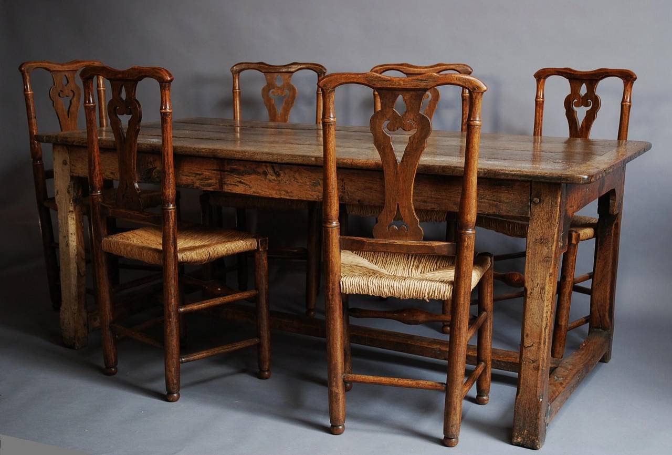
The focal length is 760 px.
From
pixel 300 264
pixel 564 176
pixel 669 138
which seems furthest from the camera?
pixel 300 264

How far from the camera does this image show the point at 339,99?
4273mm

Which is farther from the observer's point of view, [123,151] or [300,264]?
[300,264]

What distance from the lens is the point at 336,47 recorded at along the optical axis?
4.23 meters

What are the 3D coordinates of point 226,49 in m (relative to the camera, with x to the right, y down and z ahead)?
(-0.66, -1.07, 4.54)

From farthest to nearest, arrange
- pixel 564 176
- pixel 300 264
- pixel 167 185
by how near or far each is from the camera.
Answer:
pixel 300 264 → pixel 167 185 → pixel 564 176

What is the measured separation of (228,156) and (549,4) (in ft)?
6.29

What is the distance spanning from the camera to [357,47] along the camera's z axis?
4.17 metres

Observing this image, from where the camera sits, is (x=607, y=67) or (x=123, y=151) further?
(x=607, y=67)

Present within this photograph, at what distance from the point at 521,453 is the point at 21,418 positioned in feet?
5.48

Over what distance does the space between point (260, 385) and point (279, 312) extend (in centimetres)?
49

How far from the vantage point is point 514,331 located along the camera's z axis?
349 cm

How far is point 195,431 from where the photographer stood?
8.22 feet

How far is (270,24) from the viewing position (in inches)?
173

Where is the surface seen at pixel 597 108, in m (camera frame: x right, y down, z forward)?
(1.19, -0.54, 3.43)

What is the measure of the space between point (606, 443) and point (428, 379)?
28.1 inches

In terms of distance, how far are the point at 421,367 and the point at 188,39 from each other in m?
2.66

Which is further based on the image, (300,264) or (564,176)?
(300,264)

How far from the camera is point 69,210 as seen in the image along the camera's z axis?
124 inches

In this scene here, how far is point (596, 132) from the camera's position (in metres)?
3.70

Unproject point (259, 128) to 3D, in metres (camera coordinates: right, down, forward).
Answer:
(-0.35, -0.46, 3.50)

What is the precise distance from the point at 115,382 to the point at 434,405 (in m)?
1.21

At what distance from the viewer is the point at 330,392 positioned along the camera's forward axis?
2434 mm
